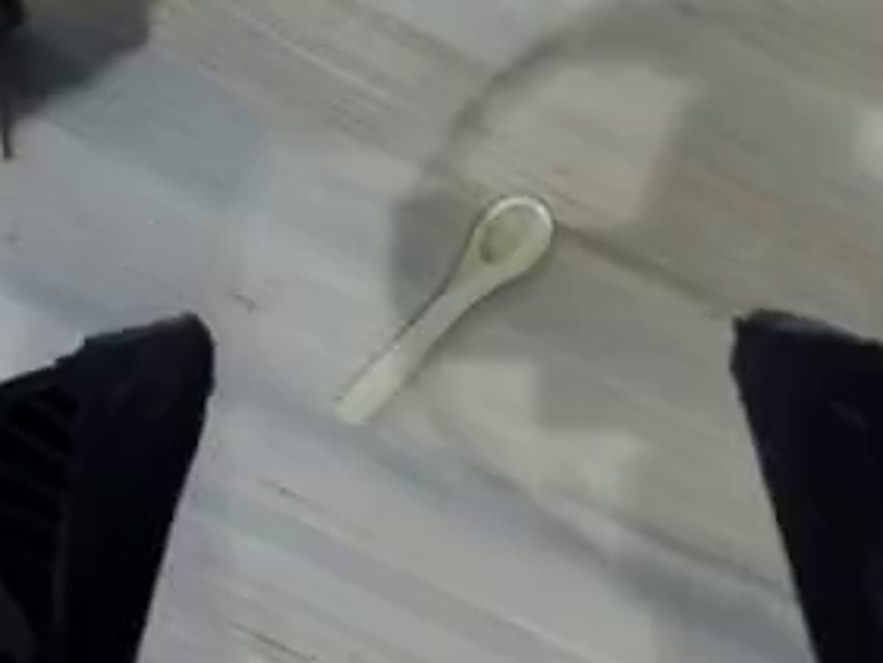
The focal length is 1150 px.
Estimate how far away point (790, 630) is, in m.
0.44
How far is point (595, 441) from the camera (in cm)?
43.3
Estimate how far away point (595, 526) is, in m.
0.44
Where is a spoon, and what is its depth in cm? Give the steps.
Location: (507, 246)
Edges: (337, 412), (543, 205)
Span in the image = sqrt((543 - 337)^2 + (412 - 205)^2) = 292 px
Actual span ≈ 11.2 cm
Depth = focal length * actual span / span in the image = 1150 * 11.2 / 292 = 44.1 cm
